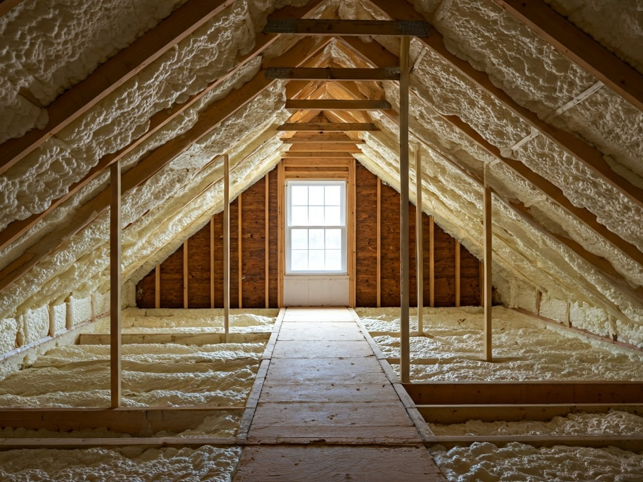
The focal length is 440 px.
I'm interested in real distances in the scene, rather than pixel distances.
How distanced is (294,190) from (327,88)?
2235 mm

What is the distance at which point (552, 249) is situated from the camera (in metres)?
4.47

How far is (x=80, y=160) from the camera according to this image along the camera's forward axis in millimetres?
2586

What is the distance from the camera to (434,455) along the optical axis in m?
2.15

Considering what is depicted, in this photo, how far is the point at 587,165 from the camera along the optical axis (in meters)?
2.58

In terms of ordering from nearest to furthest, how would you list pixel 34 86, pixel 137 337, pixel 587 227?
pixel 34 86 < pixel 587 227 < pixel 137 337

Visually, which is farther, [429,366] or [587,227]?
[429,366]

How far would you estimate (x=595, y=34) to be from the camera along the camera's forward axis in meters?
2.00

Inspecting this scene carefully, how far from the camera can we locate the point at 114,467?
2152mm

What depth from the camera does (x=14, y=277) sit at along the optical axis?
127 inches

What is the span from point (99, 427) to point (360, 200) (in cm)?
547

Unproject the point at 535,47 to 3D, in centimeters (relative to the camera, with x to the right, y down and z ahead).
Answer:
(112, -102, 231)

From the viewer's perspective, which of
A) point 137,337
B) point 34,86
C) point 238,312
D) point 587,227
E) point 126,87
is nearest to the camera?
point 34,86

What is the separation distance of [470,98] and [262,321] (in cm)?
430

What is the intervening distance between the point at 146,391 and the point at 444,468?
239 centimetres

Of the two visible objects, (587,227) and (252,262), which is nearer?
(587,227)

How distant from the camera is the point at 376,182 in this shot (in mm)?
7448

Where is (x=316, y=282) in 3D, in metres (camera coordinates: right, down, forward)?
(-0.08, 0.70, 7.42)

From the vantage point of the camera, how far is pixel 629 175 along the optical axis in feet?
8.22

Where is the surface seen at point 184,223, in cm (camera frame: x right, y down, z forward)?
(-196, -25, 639)

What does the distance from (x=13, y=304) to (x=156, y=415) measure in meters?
1.90

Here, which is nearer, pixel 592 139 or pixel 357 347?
pixel 592 139

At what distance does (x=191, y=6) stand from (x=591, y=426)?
332cm
